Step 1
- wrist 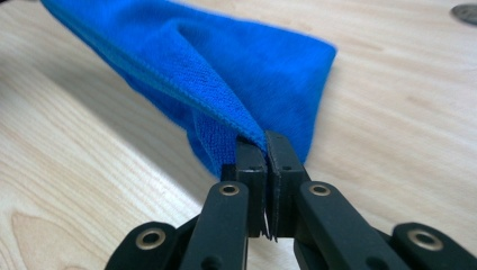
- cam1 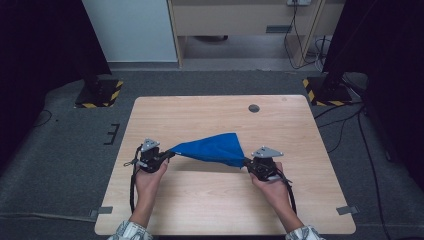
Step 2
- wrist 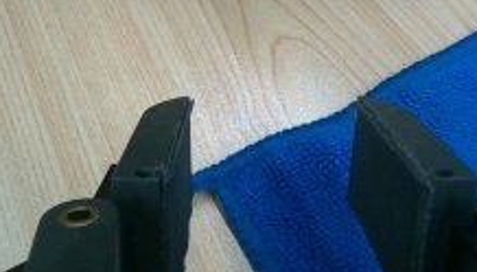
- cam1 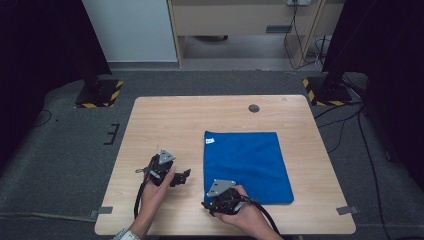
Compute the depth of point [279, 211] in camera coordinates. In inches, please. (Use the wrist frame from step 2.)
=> 5.0 inches
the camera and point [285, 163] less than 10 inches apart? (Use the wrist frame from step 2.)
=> Yes
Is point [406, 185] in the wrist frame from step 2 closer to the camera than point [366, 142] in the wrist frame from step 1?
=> Yes
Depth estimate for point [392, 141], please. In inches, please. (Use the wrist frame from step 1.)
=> 6.5 inches
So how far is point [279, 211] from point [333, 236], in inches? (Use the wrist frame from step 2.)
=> 0.6 inches
